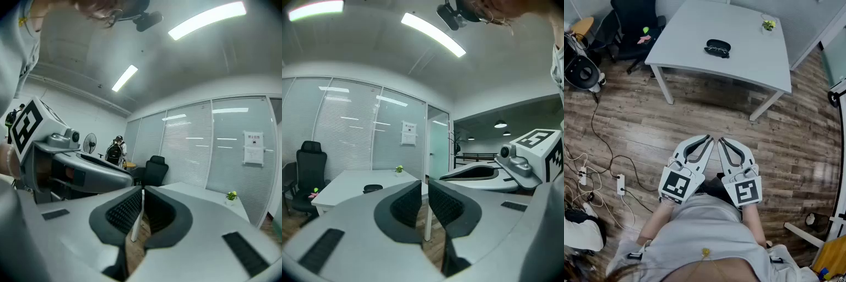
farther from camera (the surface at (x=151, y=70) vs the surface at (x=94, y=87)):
The surface at (x=94, y=87)
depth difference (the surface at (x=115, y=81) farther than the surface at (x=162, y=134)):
0.45 meters
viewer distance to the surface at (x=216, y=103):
1.11 meters
